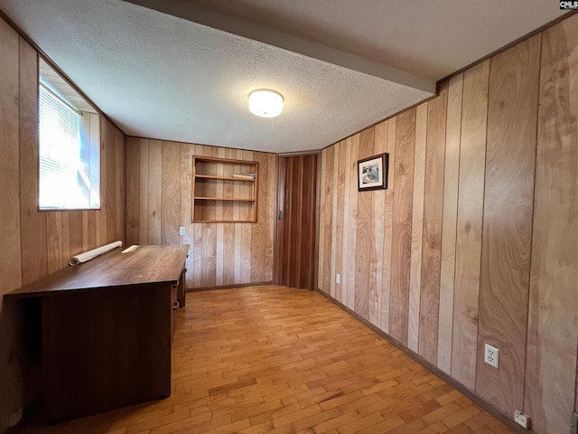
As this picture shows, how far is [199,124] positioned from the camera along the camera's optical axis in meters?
2.36

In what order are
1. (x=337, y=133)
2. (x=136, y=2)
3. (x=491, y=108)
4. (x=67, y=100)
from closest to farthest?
(x=136, y=2) → (x=491, y=108) → (x=67, y=100) → (x=337, y=133)

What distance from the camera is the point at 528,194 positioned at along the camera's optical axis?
1.17 metres

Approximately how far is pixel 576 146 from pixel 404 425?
164cm

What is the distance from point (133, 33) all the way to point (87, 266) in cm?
153

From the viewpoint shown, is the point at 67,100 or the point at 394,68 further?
the point at 67,100

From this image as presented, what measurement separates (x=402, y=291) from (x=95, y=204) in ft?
9.36

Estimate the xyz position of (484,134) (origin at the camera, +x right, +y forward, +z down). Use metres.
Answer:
(1.20, 1.37, -0.51)

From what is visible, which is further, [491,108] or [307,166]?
[307,166]

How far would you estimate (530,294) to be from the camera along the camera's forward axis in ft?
3.82

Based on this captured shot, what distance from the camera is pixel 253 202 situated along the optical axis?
11.4 ft

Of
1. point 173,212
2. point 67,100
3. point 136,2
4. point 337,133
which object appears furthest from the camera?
point 173,212

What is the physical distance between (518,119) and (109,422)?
9.06ft

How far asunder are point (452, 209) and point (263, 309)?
6.97 ft

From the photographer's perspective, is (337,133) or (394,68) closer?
(394,68)

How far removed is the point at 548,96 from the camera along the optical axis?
1.12 m

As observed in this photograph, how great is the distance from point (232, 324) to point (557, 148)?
2635 mm

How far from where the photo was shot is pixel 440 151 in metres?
1.63

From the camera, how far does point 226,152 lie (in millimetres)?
3225

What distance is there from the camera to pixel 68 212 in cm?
158

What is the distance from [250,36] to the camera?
3.76 feet

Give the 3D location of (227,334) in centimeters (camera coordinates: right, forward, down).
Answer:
(-58, 210, 109)

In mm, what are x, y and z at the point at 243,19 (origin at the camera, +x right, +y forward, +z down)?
(-231, 1135, -999)
